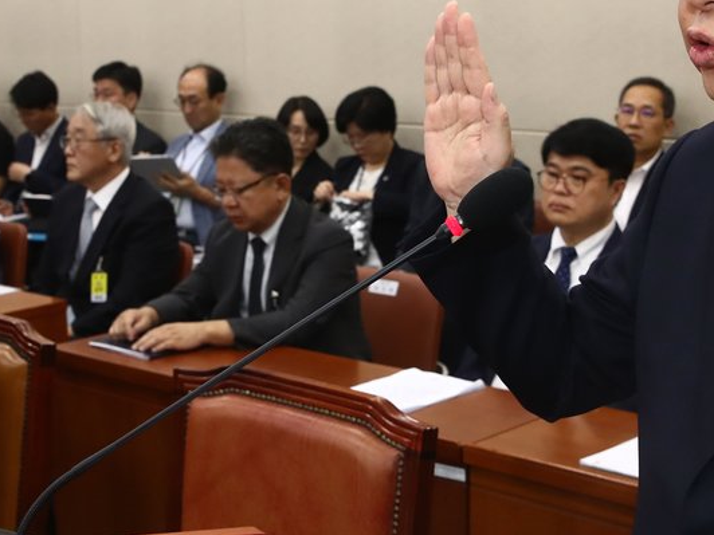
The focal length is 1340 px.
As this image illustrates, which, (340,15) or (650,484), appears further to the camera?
(340,15)

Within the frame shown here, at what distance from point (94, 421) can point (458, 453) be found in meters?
1.31

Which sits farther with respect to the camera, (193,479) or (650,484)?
(193,479)

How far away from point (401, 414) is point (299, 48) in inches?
201

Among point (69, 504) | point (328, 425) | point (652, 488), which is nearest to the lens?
point (652, 488)

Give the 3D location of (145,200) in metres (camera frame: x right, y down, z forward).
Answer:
(-0.75, -0.24, 4.79)

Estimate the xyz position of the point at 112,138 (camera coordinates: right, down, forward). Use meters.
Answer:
(-0.88, -0.46, 4.84)

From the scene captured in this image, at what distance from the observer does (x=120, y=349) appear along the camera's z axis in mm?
3511

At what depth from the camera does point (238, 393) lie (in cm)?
207

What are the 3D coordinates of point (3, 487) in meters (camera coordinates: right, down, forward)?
(-0.65, 0.41, 2.46)

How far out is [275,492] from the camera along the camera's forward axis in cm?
196

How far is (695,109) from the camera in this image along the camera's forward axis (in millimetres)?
5352

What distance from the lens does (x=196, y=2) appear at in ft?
23.7

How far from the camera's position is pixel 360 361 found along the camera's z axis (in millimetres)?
3409

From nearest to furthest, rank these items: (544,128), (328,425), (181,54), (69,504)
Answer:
(328,425) → (69,504) → (544,128) → (181,54)

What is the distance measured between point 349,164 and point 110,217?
5.95 ft

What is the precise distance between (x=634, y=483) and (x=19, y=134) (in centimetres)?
664

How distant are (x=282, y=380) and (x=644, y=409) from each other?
81 centimetres

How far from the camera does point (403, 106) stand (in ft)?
21.0

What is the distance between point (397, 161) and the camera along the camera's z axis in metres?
6.08

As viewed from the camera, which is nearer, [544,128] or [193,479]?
[193,479]

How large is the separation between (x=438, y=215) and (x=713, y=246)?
1.17 ft

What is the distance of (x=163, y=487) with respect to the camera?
3.19 m
